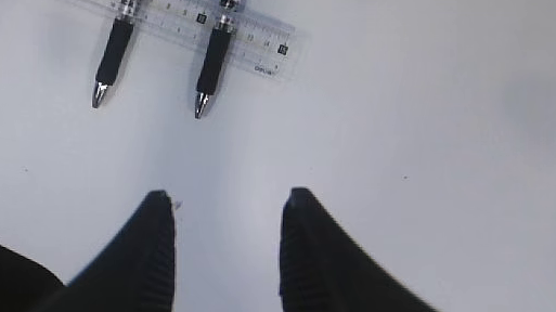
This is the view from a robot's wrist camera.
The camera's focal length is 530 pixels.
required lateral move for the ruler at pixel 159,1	left
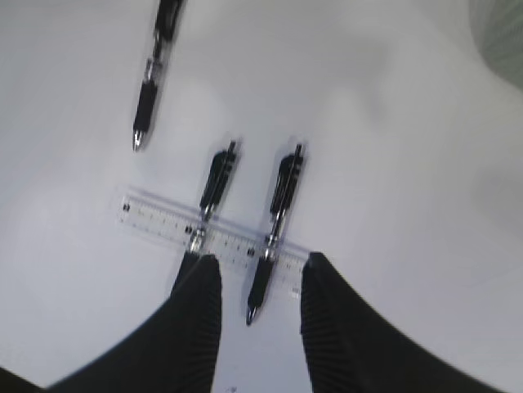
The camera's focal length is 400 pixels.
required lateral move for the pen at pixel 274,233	right
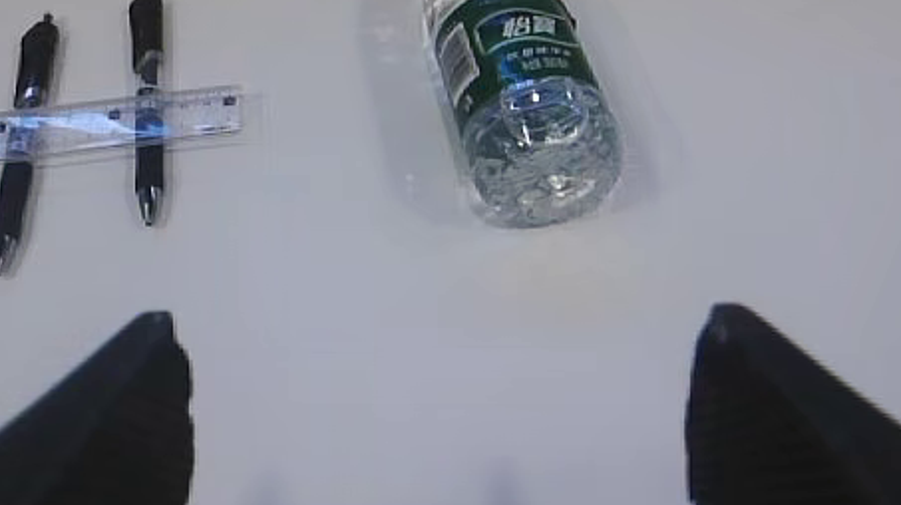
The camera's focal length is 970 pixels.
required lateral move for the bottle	right
